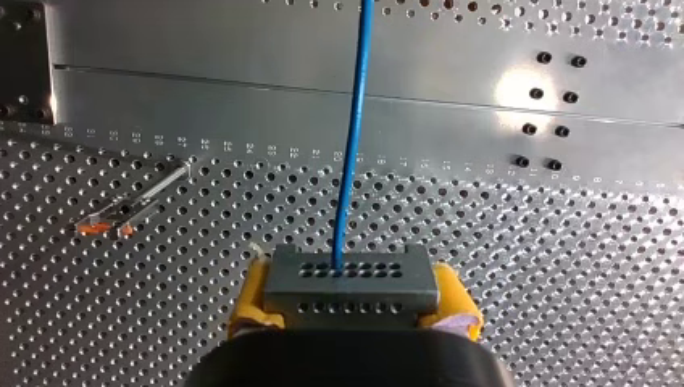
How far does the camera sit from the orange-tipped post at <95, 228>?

11.5 inches.

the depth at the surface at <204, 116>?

16.9 inches.

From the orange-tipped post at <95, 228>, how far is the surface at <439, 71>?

11.5 inches.

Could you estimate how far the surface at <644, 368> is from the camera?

20.2 inches.

